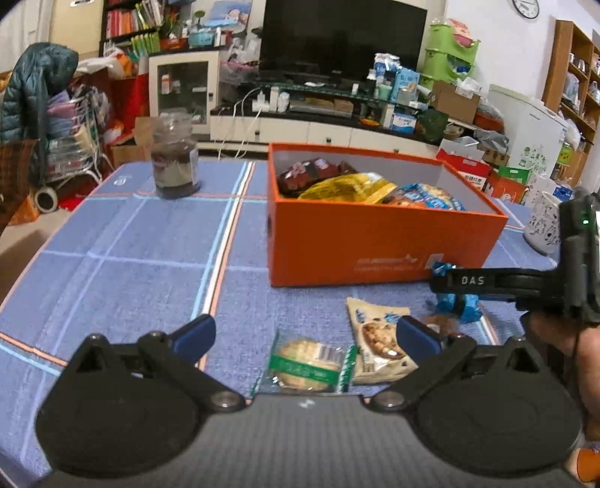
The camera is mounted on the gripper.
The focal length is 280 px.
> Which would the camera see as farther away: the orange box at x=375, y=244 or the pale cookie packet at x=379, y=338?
the orange box
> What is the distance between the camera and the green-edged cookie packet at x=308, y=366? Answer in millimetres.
204 mm
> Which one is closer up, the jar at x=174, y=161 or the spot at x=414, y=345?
the spot at x=414, y=345
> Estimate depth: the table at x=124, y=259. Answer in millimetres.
290 mm
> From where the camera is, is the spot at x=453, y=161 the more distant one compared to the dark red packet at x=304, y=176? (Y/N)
Y
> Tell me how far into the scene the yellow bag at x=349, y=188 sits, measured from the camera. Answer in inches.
10.6 in
